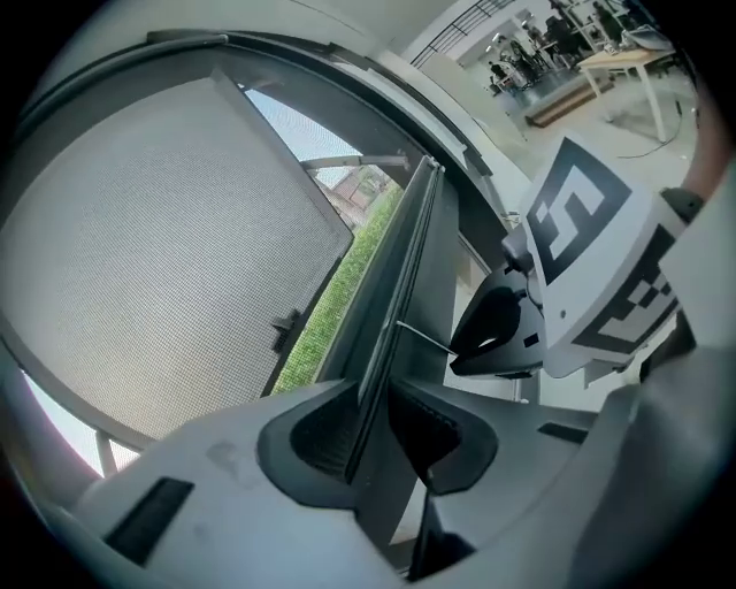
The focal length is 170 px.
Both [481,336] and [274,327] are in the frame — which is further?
[274,327]

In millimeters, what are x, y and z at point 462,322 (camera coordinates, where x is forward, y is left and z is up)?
(161, -91, -30)

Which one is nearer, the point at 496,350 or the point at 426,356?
the point at 496,350

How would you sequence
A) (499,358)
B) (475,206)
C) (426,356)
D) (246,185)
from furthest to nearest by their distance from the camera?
(475,206) → (246,185) → (426,356) → (499,358)

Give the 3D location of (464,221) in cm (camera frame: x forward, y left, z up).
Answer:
(45.3, -26.9, 21.0)

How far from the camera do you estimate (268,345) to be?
0.368 m

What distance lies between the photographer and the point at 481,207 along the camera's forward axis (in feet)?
1.338

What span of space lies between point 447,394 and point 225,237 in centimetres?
47.4

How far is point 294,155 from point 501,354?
0.635 m

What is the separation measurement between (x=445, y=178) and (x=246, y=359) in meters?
0.631

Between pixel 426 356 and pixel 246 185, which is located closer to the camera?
pixel 426 356

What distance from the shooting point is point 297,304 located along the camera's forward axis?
441 mm

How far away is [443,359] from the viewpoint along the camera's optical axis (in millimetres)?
153

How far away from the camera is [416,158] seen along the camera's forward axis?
33.4cm

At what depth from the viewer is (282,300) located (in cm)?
41.1

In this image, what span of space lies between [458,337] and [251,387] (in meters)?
0.430

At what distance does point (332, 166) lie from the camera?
1.402ft

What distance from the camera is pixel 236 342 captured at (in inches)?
12.44

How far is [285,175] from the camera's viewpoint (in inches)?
16.90

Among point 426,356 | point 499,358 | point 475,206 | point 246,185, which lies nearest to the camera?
point 499,358

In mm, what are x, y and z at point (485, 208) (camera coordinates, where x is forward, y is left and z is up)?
(406, -317, 235)

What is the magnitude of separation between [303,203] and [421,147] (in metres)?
0.363

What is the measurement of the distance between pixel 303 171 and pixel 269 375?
0.568 meters
